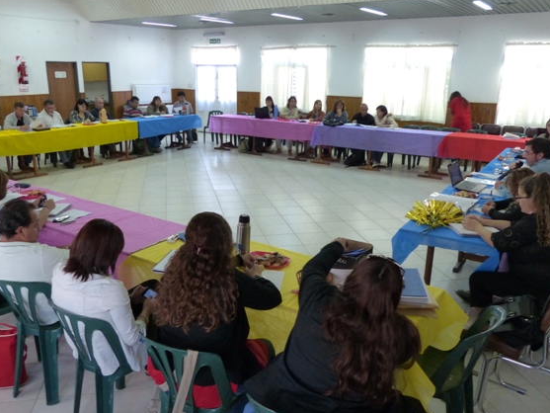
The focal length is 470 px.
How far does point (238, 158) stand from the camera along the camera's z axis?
30.5ft

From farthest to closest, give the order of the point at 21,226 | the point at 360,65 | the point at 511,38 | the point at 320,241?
1. the point at 360,65
2. the point at 511,38
3. the point at 320,241
4. the point at 21,226

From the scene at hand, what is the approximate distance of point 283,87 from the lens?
12.2m

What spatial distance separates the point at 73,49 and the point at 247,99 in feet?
14.8

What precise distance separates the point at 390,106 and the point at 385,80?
1.91ft

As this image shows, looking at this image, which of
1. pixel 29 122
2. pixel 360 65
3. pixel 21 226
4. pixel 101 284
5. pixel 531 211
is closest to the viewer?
pixel 101 284

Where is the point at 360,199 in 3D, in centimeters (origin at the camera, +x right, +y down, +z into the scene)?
(118, -10, 647)

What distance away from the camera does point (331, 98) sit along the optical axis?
1151cm

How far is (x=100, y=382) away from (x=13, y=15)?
33.2ft

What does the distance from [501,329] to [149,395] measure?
183 cm

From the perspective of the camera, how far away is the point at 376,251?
456 cm

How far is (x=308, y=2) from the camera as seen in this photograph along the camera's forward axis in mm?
8017

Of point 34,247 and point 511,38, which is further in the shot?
point 511,38

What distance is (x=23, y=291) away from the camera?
2.20 m

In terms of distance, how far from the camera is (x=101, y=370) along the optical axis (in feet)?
6.56

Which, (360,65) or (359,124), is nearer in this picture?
(359,124)

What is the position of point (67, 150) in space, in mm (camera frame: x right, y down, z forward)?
(-3535, -951, 7862)

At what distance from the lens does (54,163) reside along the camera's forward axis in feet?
26.7

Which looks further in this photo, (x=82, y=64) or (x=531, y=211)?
(x=82, y=64)

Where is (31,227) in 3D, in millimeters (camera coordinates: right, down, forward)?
(-1248, 109, 2346)

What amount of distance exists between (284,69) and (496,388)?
34.6ft

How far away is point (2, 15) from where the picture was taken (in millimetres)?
9447

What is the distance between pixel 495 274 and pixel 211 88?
11727 mm
